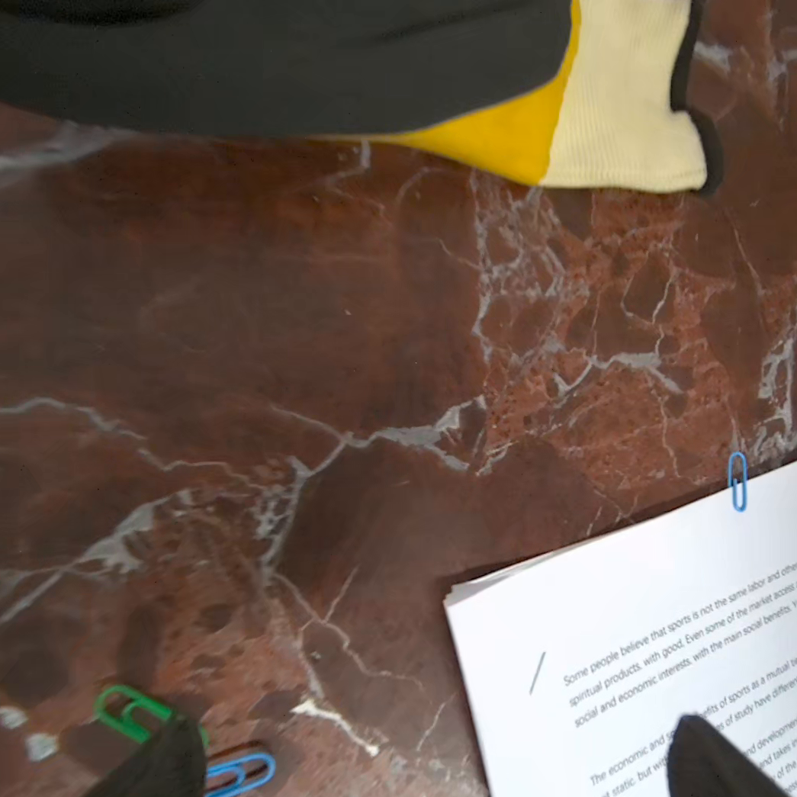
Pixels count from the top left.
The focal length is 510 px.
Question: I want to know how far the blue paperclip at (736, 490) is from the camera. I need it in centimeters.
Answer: Around 19.1 cm

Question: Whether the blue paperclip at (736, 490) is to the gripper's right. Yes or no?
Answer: Yes

